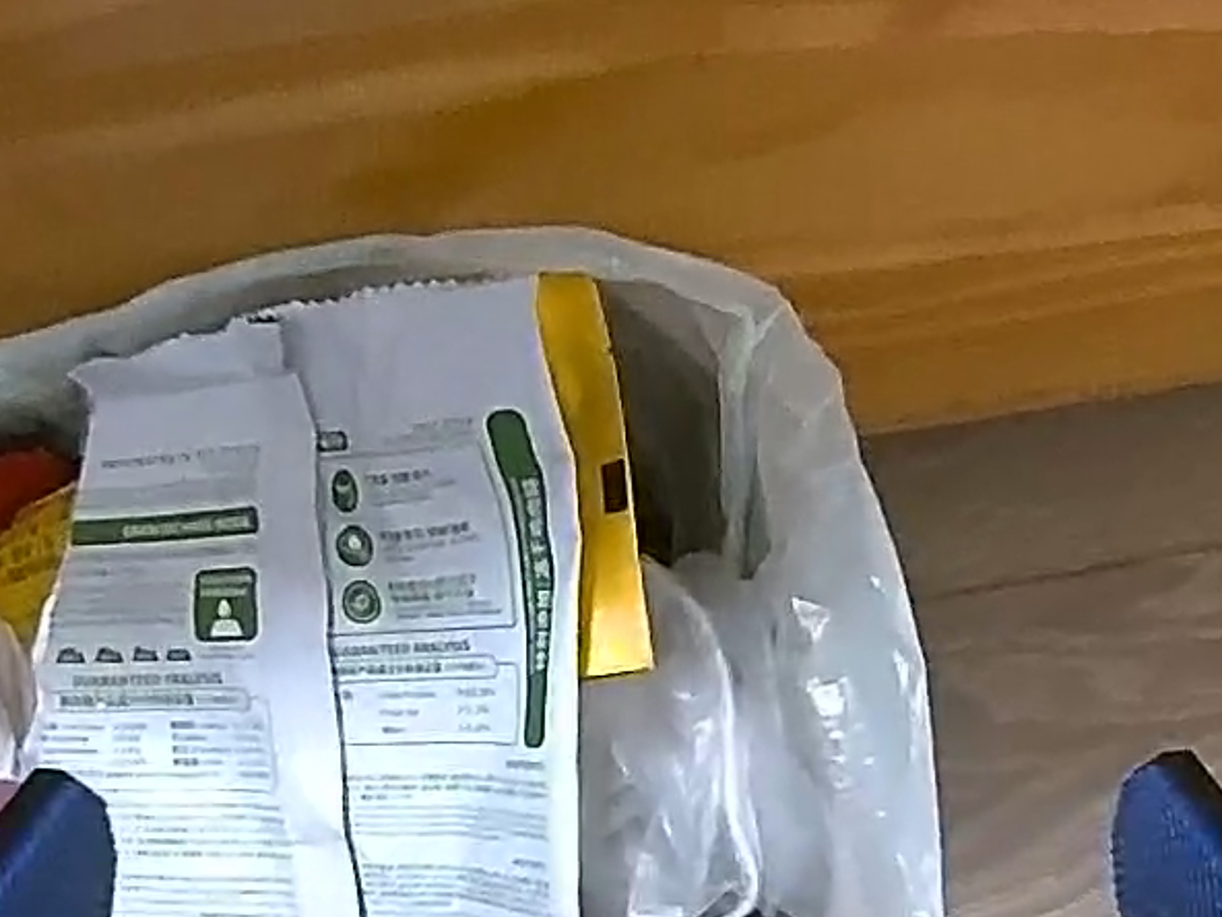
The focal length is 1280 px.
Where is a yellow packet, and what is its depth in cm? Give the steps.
Pixel: (601, 488)
Endpoints: (573, 276), (619, 676)
Span in the image = sqrt((619 - 573)^2 + (676 - 276)^2) = 403 px
Physical span: about 6.9 cm
Distance from the camera = focal length * physical span / span in the image = 1280 * 6.9 / 403 = 21.9 cm
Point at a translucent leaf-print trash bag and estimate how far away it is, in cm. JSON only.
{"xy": [834, 699], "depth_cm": 21.5}
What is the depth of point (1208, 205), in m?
0.269
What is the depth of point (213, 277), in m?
0.226
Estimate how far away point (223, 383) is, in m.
0.231
